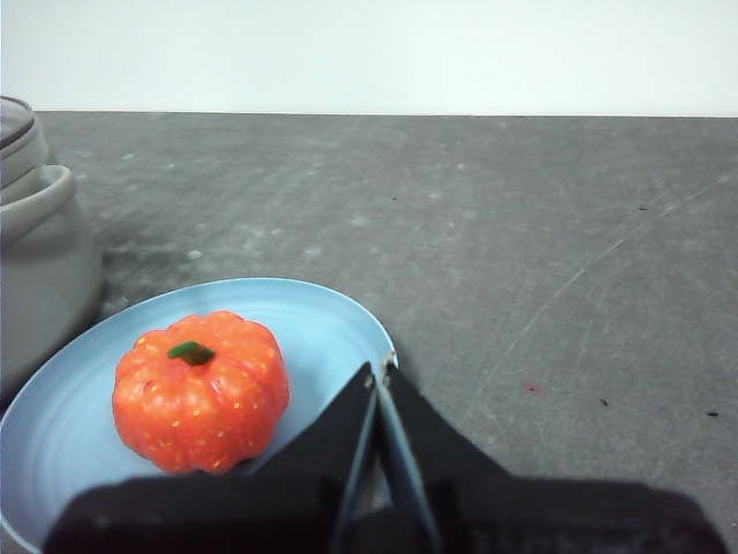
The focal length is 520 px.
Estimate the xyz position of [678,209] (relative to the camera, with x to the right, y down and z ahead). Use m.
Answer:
(0.261, -0.057, 0.455)

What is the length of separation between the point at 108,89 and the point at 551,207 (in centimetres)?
75.1

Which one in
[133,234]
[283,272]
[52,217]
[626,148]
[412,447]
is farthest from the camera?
[626,148]

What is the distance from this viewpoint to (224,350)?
247 millimetres

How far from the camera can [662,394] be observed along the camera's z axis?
11.10 inches

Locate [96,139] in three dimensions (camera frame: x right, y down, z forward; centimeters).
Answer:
(-39.7, -19.2, 73.5)

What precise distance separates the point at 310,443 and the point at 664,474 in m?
0.22

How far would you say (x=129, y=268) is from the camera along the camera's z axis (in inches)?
16.90

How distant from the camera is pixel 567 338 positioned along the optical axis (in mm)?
324

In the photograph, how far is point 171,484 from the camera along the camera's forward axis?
2.20 inches

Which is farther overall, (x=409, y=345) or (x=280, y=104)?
(x=280, y=104)

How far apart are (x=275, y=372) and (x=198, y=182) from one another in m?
0.39

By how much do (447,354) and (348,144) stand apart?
0.41 m

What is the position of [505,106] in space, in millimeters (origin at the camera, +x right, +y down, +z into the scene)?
(177, -235, 725)

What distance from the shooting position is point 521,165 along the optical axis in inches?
22.13

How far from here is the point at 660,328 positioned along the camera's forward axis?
32.5 centimetres

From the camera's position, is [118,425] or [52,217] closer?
[118,425]

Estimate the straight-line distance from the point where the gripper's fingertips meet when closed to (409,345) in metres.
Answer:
0.20

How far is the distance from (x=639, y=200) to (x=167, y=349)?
1.375 ft

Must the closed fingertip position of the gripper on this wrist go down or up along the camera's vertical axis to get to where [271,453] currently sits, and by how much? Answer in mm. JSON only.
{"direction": "down", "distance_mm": 64}

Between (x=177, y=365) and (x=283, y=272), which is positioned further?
(x=283, y=272)

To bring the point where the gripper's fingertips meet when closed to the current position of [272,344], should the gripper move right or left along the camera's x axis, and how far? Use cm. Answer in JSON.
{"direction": "left", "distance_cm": 5.2}

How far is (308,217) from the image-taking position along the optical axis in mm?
491

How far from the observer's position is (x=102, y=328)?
321 millimetres

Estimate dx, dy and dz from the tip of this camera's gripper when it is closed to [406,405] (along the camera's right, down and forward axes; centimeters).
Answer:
(0.6, 0.0, -3.1)

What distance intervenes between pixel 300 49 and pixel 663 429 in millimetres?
680

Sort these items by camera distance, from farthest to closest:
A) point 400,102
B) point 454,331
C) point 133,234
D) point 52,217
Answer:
point 400,102
point 133,234
point 454,331
point 52,217
